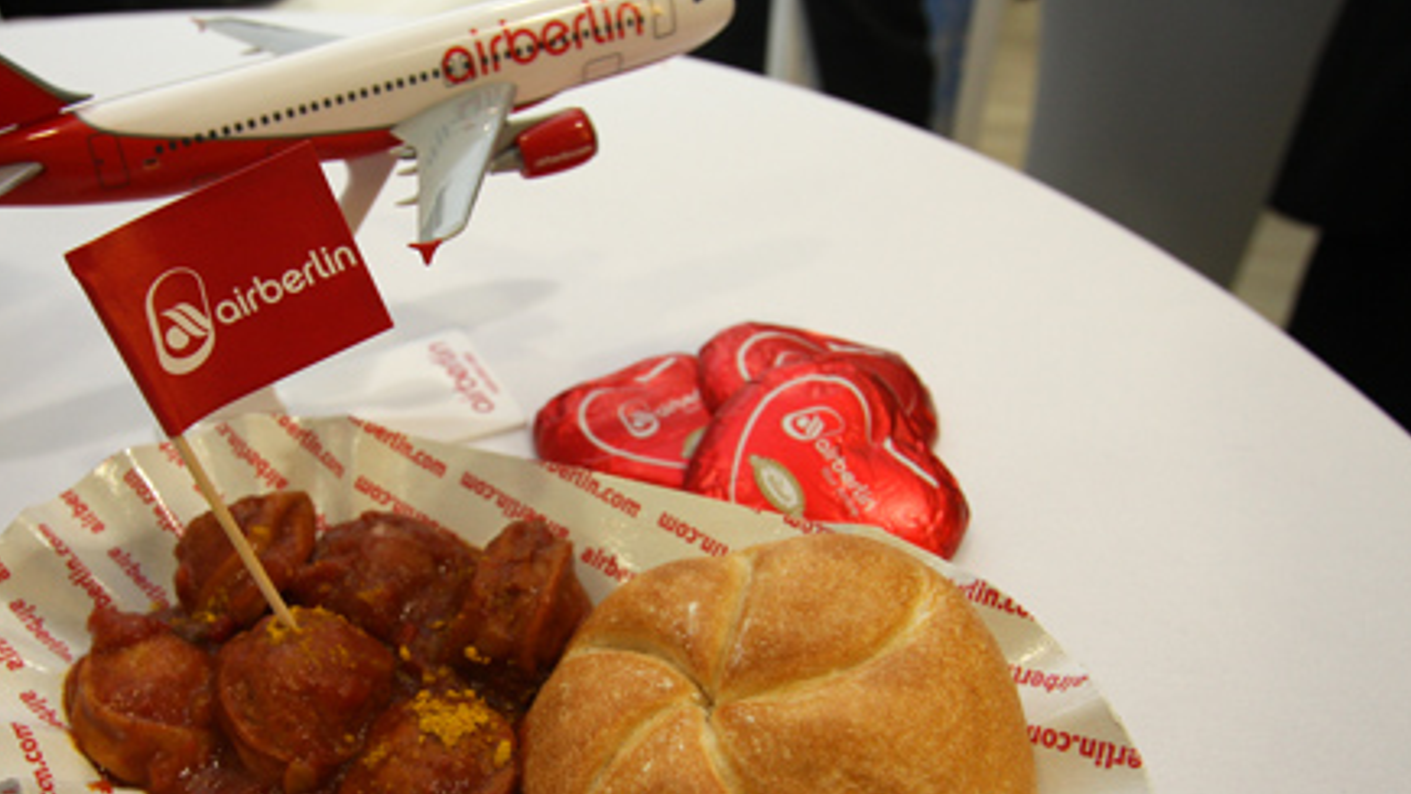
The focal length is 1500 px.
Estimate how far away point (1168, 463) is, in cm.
33.0
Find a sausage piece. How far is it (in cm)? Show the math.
Position in the image: (300, 694)
Edge pixels: (245, 763), (359, 629)
Apparent span = √((359 − 245)² + (763 − 629)²) = 176 px
Actual span ≈ 2.9 cm
Depth = focal length × actual span / apparent span = 1500 × 2.9 / 176 = 24.7 cm
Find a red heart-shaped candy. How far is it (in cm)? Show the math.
Position in the image: (830, 457)
Edge pixels: (713, 418), (963, 499)
Apparent span = √((963 − 713)² + (499 − 418)²) = 263 px
Actual span ≈ 5.4 cm
Depth = focal length × actual span / apparent span = 1500 × 5.4 / 263 = 30.8 cm
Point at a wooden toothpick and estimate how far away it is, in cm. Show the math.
Position in the image: (235, 532)
Edge pixels: (177, 437), (294, 629)
Apparent span = √((294 − 177)² + (629 − 437)²) = 225 px
Actual span ≈ 3.8 cm
Depth = focal length × actual span / apparent span = 1500 × 3.8 / 225 = 25.3 cm
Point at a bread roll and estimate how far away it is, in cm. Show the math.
Position in the image: (785, 776)
Edge pixels: (525, 782), (1032, 769)
Apparent span = √((1032 − 525)² + (782 − 769)²) = 507 px
Actual span ≈ 7.5 cm
Depth = focal length × actual span / apparent span = 1500 × 7.5 / 507 = 22.2 cm
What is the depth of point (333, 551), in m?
0.279
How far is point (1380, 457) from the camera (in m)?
0.321
